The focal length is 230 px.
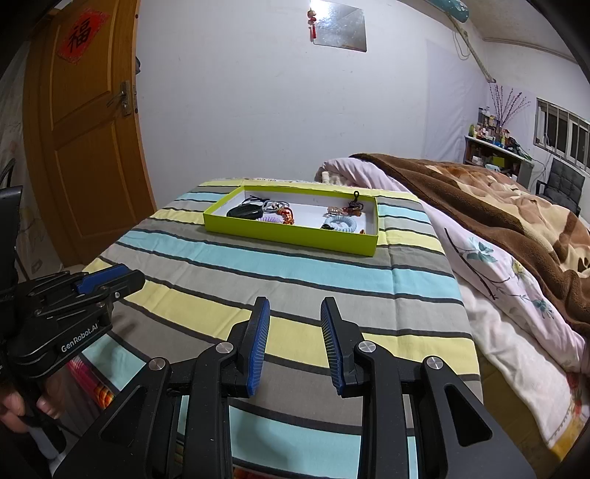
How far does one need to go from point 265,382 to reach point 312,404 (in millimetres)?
44

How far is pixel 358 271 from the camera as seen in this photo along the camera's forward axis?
0.920 ft

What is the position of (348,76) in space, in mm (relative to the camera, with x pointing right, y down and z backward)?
(367, -1130, -1158)

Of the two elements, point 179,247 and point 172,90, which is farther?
point 172,90

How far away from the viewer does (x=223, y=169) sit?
132.5 cm

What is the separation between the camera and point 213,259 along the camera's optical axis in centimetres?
30.7

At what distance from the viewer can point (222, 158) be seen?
128.4cm

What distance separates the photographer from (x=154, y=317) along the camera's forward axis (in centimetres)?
21.7

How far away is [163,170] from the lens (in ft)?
3.983

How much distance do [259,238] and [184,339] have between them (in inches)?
7.53

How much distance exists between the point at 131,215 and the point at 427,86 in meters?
2.318

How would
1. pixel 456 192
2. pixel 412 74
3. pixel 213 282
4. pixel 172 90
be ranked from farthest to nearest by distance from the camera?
pixel 412 74
pixel 172 90
pixel 456 192
pixel 213 282

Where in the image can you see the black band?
(245, 211)

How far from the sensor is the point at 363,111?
4.331ft

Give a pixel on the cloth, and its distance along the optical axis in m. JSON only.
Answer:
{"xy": [295, 273], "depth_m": 0.282}

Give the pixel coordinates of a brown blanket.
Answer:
(479, 195)

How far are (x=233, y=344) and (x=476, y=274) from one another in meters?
0.498

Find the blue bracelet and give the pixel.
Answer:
(341, 224)

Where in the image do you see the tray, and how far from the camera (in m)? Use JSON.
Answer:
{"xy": [291, 234], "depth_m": 0.322}

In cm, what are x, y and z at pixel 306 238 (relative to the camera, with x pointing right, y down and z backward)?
(1.8, -1.3, -31.8)

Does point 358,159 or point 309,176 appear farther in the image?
point 309,176

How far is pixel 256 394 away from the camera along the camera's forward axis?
6.08 inches
